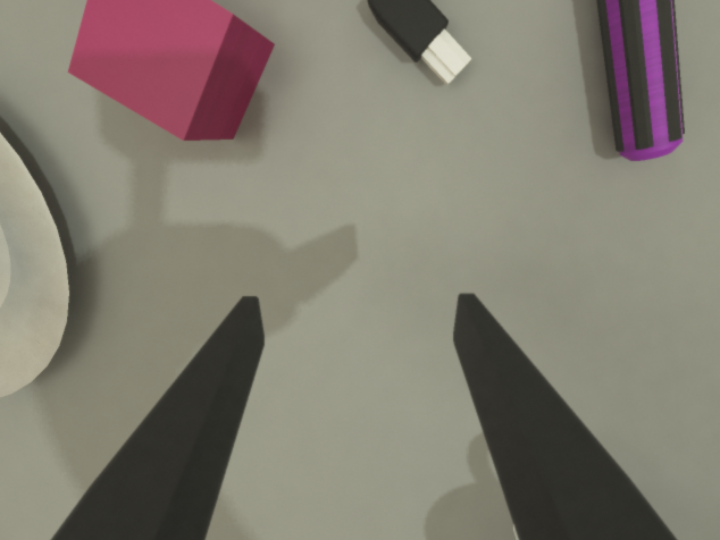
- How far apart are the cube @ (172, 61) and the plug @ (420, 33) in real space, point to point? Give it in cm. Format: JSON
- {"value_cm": 8.7}
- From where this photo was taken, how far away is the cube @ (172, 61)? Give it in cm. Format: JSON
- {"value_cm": 12.7}
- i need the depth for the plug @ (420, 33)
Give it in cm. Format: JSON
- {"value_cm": 14.4}
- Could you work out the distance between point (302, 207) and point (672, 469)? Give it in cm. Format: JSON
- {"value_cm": 23.8}
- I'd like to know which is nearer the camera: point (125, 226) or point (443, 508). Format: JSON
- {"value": "point (125, 226)"}
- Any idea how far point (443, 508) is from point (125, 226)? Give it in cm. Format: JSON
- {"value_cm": 23.7}
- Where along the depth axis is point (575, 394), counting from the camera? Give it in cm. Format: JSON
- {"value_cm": 20.1}
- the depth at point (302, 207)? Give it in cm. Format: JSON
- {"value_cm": 18.3}
